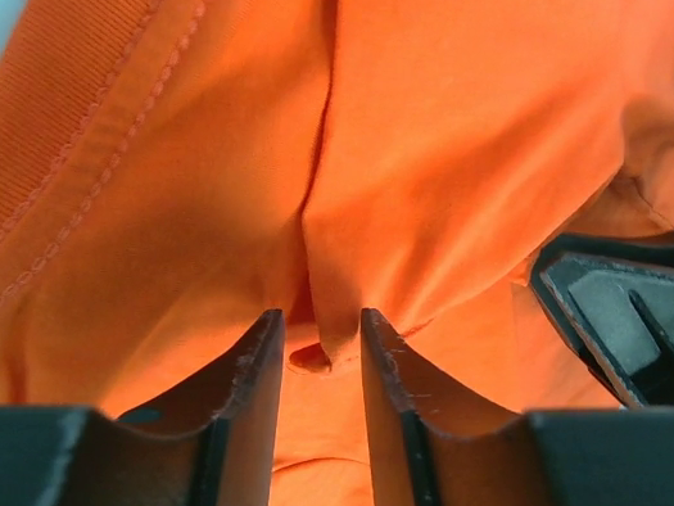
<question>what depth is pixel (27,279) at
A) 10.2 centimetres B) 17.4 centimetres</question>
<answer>A) 10.2 centimetres</answer>
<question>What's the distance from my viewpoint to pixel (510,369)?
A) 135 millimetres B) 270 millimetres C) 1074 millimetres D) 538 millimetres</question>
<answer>B) 270 millimetres</answer>
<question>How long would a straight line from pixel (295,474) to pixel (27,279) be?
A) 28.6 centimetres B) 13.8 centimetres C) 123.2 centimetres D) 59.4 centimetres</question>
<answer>B) 13.8 centimetres</answer>
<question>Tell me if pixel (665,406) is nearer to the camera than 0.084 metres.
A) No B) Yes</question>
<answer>A) No</answer>
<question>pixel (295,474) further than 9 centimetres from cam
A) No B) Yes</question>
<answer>B) Yes</answer>
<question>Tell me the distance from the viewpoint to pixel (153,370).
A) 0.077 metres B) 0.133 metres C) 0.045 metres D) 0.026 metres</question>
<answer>B) 0.133 metres</answer>
